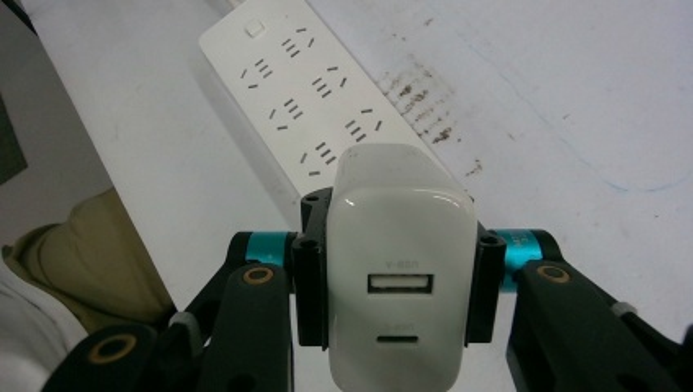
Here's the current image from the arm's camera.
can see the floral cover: Nope
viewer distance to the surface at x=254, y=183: 0.279 meters
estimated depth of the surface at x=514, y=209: 0.241 meters
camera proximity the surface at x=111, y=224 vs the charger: The charger
